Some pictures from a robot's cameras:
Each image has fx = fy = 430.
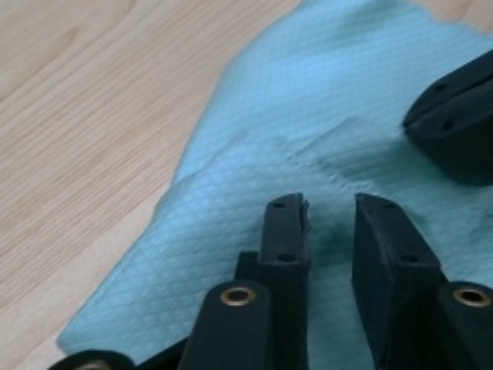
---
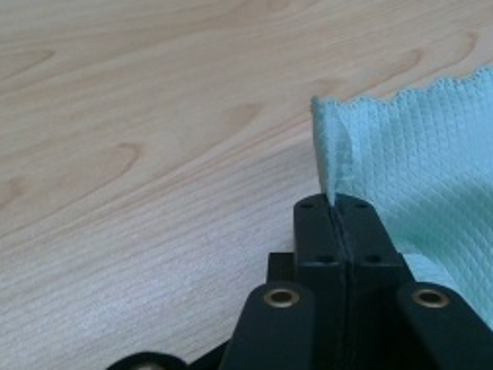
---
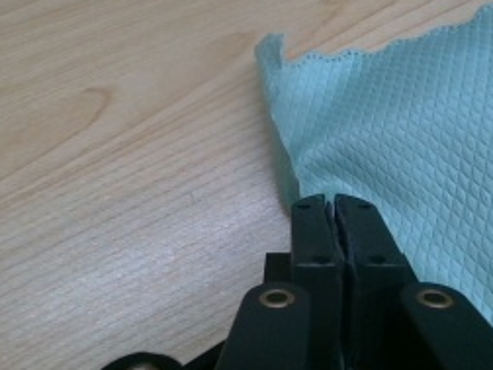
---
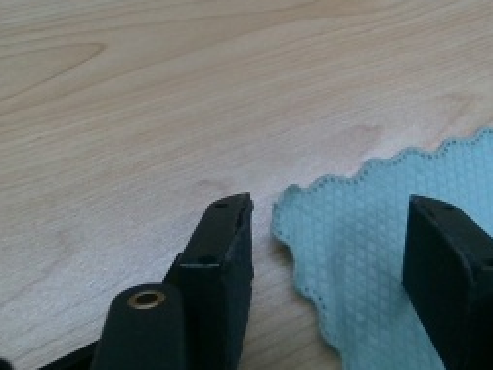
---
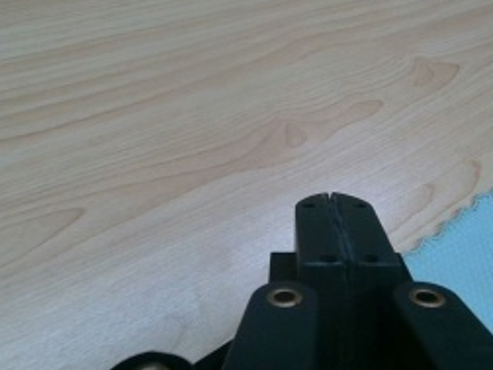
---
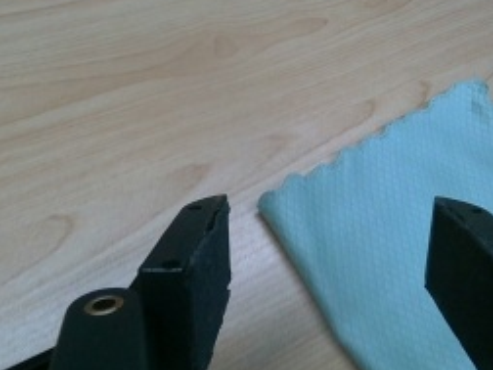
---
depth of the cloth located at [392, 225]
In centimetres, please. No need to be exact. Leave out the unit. 16
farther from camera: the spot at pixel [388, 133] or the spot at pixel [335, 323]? spot at pixel [388, 133]
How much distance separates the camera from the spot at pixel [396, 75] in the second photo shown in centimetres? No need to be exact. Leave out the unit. 19
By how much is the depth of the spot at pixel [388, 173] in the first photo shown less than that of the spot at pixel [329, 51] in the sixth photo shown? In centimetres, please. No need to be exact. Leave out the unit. 10
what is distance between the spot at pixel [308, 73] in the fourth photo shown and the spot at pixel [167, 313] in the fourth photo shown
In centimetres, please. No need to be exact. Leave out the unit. 10
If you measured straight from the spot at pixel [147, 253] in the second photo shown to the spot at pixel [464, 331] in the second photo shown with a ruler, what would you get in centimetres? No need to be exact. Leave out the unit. 11
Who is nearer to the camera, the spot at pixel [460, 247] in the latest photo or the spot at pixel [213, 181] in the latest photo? spot at pixel [460, 247] in the latest photo
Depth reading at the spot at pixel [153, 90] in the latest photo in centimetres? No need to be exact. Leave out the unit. 19
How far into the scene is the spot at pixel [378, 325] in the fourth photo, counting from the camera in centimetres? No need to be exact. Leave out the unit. 10
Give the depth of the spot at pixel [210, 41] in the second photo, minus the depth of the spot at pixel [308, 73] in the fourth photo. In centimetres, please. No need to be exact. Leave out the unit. 6
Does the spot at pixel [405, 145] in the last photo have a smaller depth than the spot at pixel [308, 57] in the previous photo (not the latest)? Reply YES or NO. YES
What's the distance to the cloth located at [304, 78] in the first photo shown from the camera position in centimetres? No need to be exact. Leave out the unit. 14
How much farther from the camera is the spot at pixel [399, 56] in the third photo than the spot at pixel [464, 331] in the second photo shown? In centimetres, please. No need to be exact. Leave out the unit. 7
